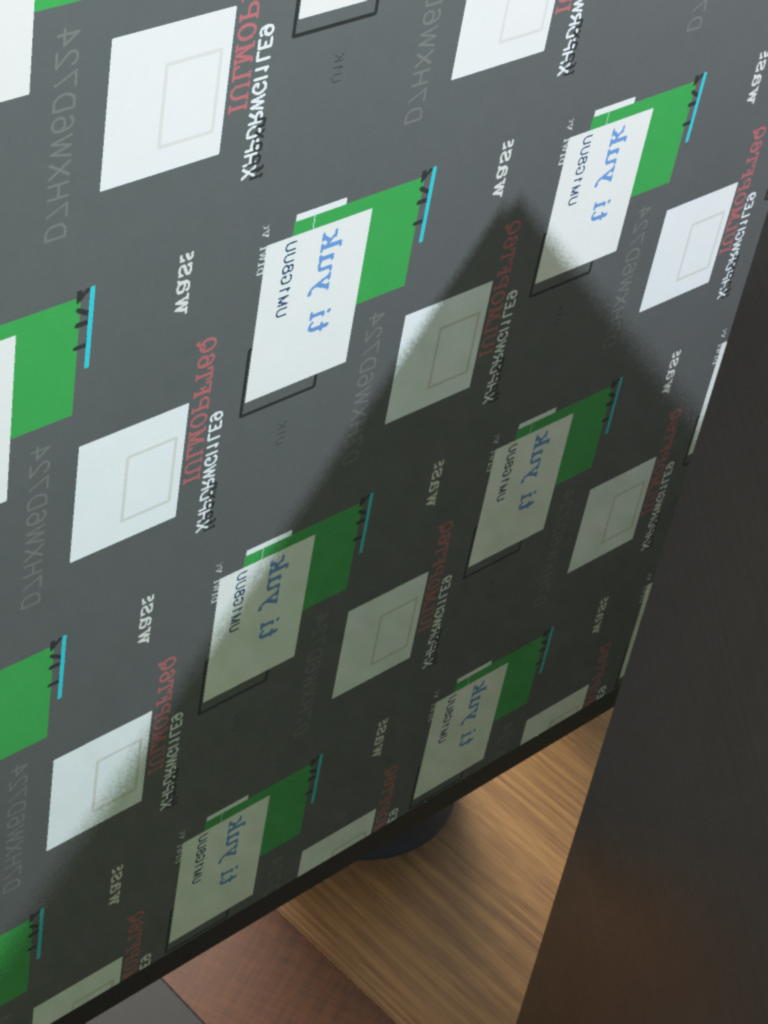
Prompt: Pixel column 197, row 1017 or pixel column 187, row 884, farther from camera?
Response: pixel column 197, row 1017

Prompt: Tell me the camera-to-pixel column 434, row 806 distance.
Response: about 27.4 inches

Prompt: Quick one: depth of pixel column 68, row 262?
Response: about 17.0 inches

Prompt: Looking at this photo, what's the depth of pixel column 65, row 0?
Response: about 15.4 inches

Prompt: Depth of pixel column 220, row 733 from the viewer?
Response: about 22.7 inches

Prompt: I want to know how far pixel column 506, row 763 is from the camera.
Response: about 28.2 inches

